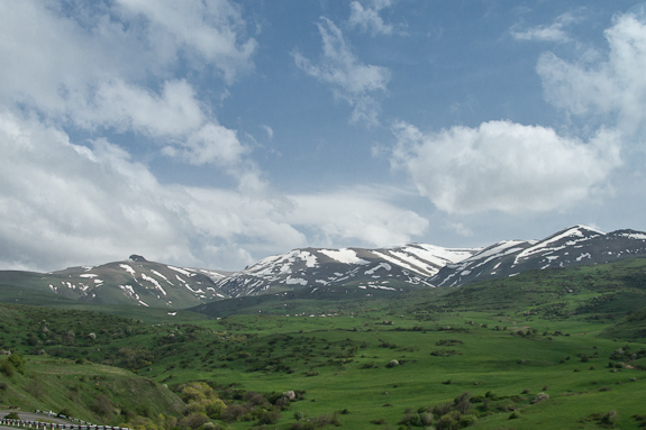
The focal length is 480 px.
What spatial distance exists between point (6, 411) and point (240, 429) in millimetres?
33965

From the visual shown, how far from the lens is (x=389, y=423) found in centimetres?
7755

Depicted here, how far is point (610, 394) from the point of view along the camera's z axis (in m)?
79.1

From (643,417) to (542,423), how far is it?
12.1 meters

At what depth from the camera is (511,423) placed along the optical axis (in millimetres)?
63467

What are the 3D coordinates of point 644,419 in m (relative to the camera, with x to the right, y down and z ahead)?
(39.82, 25.54, 60.23)

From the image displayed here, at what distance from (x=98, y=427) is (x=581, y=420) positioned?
57349mm

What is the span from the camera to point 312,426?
75379 millimetres

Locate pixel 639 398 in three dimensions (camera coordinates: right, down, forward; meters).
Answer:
(48.10, 28.04, 73.84)

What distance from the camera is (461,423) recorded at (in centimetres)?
7320

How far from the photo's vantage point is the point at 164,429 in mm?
78234

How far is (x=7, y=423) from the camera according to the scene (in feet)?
159

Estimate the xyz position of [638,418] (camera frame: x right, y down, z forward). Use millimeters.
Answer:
(39784, 25826, 61227)

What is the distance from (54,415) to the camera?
210 ft

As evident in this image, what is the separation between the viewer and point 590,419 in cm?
6221

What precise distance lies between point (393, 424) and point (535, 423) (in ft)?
74.2
